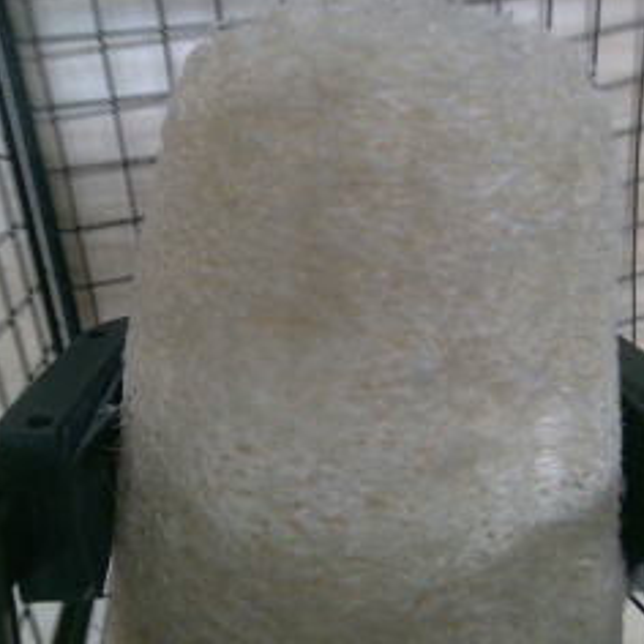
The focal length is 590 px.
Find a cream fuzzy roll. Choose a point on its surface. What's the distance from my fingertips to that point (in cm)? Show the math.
Where the fingertips would meet: at (334, 356), depth ≈ 11.4 cm
Cream fuzzy roll: at (369, 481), depth ≈ 6.0 cm
Forward = object depth − fingertip depth = 6.0 − 11.4 = -5.4 cm
Right of the fingertips ≈ -0.1 cm
Down from the fingertips ≈ 0.9 cm
Distance = √(forward² + right² + down²) = √((-5.4)² + (-0.1)² + 0.9²) = 5.5 cm
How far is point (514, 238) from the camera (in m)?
0.062
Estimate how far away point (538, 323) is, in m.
0.064
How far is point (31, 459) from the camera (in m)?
0.066
